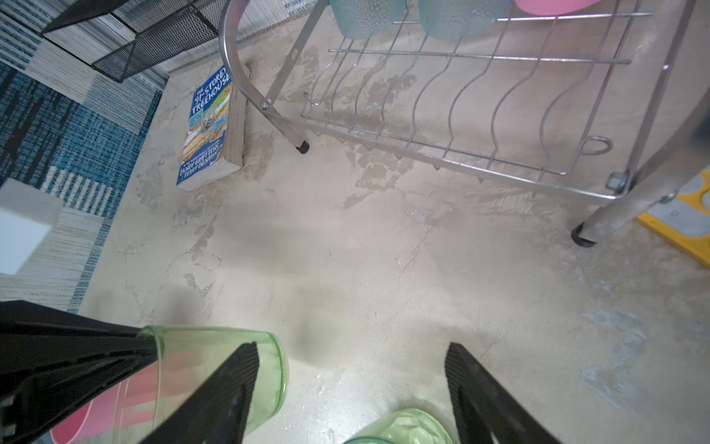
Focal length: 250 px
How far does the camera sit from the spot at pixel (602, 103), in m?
Estimated at 0.211 meters.
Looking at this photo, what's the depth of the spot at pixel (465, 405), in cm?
The camera is 8.2 centimeters from the spot at pixel (465, 405).
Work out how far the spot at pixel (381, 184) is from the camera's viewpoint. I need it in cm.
It's 28.1 centimeters away.
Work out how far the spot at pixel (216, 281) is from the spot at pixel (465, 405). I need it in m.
I'd say 0.351 meters.
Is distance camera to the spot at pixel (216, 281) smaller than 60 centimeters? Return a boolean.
True
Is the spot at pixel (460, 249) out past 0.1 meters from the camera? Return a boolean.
True
